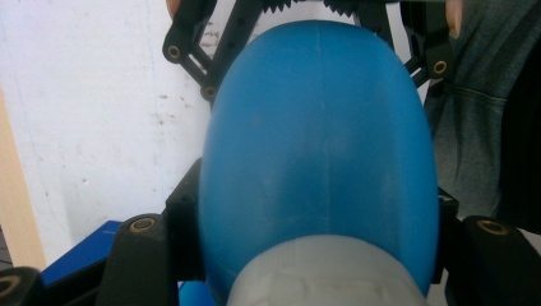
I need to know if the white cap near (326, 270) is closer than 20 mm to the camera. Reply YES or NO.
NO

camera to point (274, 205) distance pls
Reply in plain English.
The camera is 65 mm from point (274, 205).

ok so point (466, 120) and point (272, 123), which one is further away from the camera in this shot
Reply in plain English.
It's point (466, 120).

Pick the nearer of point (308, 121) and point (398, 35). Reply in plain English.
I'd say point (308, 121).

